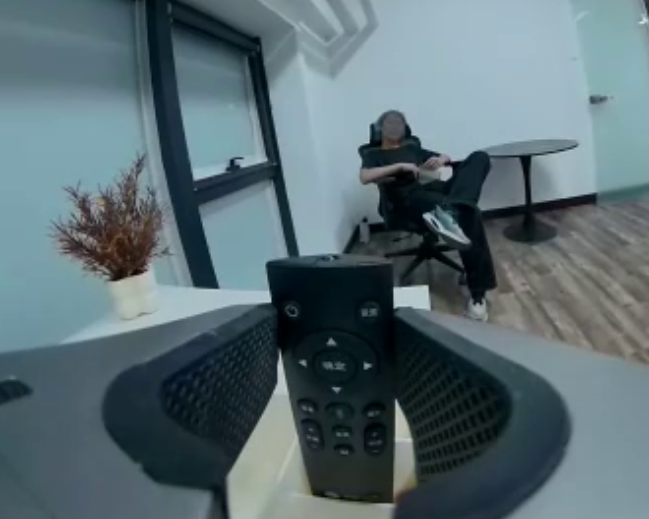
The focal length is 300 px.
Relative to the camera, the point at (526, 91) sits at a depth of 6.6 feet.
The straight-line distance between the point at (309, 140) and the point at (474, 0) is 6.9 feet.
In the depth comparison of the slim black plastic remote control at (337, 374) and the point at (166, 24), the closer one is the slim black plastic remote control at (337, 374).
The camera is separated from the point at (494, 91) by 6.9 feet.
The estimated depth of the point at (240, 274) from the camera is 5.4 feet.
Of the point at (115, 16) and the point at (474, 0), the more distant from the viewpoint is the point at (474, 0).
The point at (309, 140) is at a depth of 5.9 feet.
